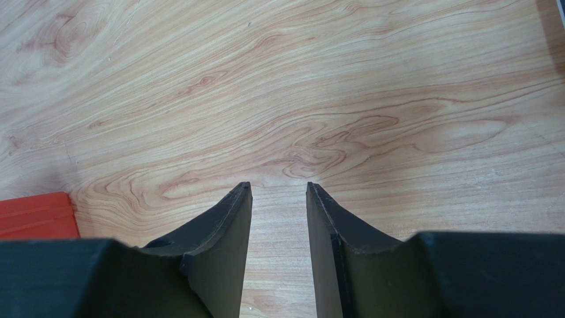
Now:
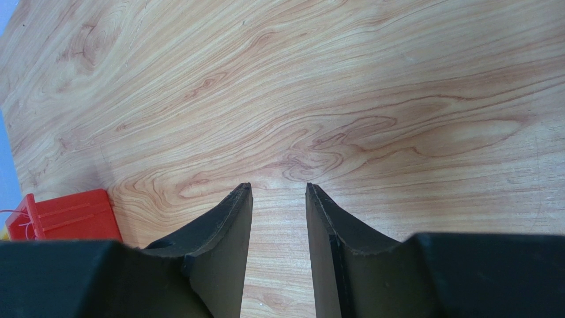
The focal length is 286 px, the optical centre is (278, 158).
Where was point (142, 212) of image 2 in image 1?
[114, 216]
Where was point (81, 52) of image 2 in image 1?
[52, 43]
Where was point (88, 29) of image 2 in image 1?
[64, 19]
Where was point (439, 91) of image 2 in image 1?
[437, 94]
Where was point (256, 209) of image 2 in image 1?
[253, 207]
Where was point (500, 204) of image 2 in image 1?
[489, 193]
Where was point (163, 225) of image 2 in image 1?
[138, 229]
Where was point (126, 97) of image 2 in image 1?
[106, 92]
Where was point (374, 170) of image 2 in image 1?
[376, 165]
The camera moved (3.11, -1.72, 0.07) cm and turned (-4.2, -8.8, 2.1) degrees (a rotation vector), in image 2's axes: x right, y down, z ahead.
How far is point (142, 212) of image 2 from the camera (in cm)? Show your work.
Match in image 1: (114, 216)
Lens distortion: small
Without the rotation = (114, 216) rotated by (4.2, 8.8, -2.1) degrees = (171, 196)
Disparity in x = 171 - 142 = 29 px
Pixels from centre = 171 - 278 = -107 px
Depth = (focal length * move right - pixels from centre * move ahead) / disparity = (286 * 3.11 - (-107) * 0.07) / 29 = (889.46 - (-7.49)) / 29 = 896.95 / 29 = 30.9 cm
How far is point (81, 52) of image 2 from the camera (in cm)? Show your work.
Match in image 1: (52, 43)
Lens distortion: small
Without the rotation = (52, 43) rotated by (4.2, 8.8, -2.1) degrees = (107, 38)
Disparity in x = 107 - 81 = 26 px
Pixels from centre = 107 - 278 = -171 px
Depth = (focal length * move right - pixels from centre * move ahead) / disparity = (286 * 3.11 - (-171) * 0.07) / 26 = (889.46 - (-11.97)) / 26 = 901.43 / 26 = 34.7 cm
